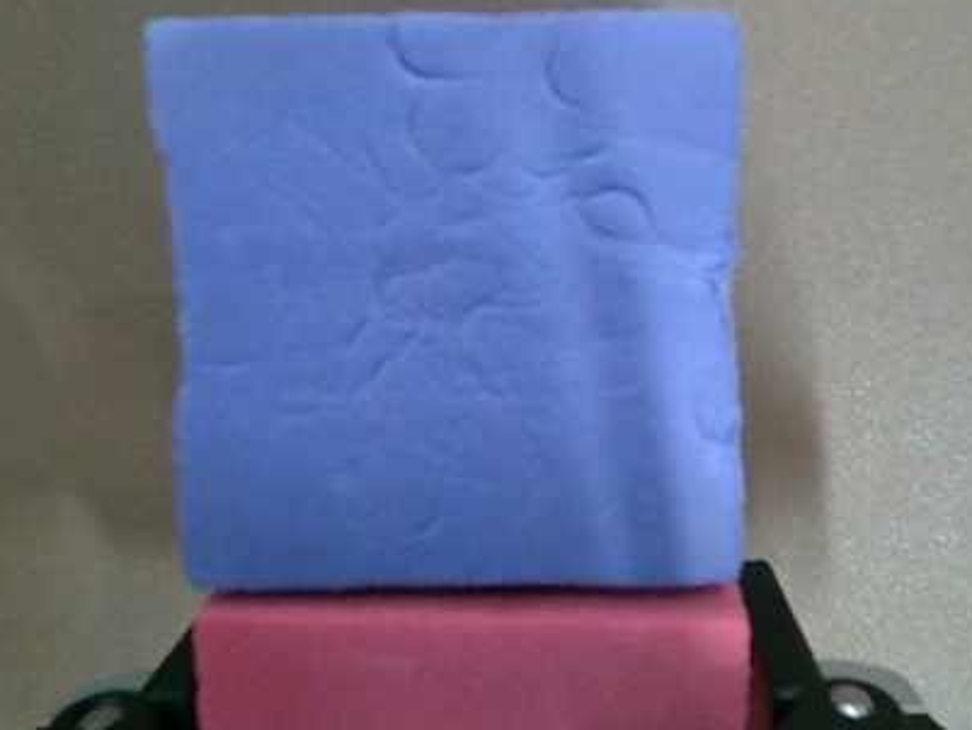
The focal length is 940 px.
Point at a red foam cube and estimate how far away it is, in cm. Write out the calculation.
Position in the image: (473, 709)
Edges: (196, 719), (749, 703)
Span in the image = sqrt((749 - 196)^2 + (719 - 703)^2) = 553 px
Physical span ≈ 5.9 cm
Depth = focal length * physical span / span in the image = 940 * 5.9 / 553 = 10.0 cm
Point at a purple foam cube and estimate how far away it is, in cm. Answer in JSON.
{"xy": [454, 306], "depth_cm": 9.5}
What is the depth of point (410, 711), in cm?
9.8
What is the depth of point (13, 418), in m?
0.159
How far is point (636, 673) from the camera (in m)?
0.097
